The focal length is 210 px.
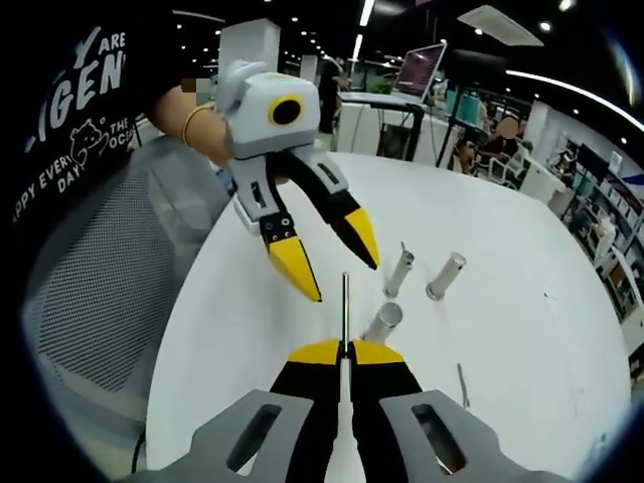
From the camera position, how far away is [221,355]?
6.41 inches

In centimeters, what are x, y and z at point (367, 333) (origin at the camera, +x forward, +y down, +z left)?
(17.8, 8.0, -2.9)

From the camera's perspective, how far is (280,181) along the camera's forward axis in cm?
20.6

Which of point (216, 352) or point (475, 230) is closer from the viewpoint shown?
point (216, 352)

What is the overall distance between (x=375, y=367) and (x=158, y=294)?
10.97 inches

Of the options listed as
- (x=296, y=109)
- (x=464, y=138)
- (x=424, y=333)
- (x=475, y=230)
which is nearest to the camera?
(x=296, y=109)

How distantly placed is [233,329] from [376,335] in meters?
0.139

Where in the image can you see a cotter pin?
(346, 302)

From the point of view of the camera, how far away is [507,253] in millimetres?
314

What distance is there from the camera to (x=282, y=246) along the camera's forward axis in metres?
0.136

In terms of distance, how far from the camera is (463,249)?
0.309 meters

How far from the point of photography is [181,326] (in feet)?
0.569

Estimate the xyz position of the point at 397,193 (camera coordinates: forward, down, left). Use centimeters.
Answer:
(41.1, -10.5, -12.7)

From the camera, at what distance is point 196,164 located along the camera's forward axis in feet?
0.934

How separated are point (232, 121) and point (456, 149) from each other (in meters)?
2.366

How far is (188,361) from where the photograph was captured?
14.9 cm

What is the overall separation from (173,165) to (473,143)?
254.7 centimetres

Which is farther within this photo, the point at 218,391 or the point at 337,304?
the point at 337,304
